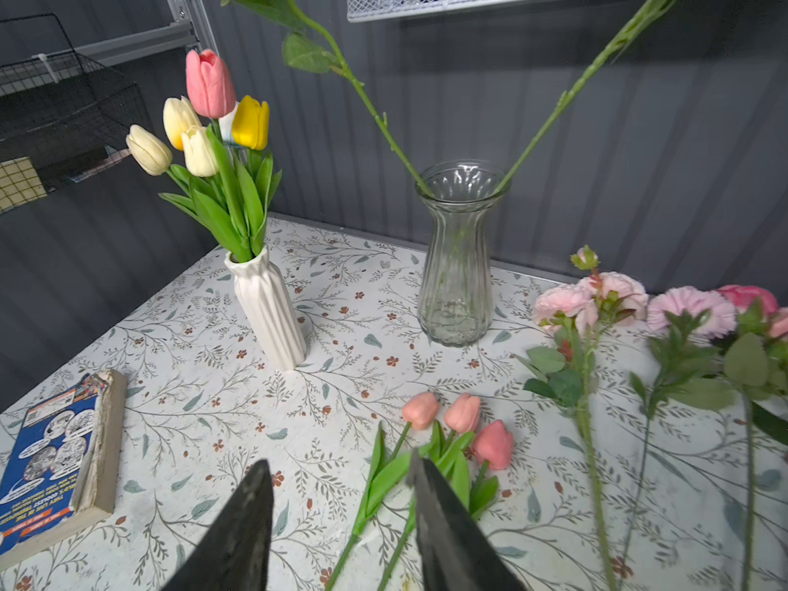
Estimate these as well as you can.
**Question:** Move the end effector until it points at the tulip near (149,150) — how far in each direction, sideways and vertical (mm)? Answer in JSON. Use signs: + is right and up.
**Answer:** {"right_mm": -196, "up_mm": 56}

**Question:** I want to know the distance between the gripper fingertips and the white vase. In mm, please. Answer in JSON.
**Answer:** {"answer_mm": 319}

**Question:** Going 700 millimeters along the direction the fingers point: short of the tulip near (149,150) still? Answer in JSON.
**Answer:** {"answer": false}

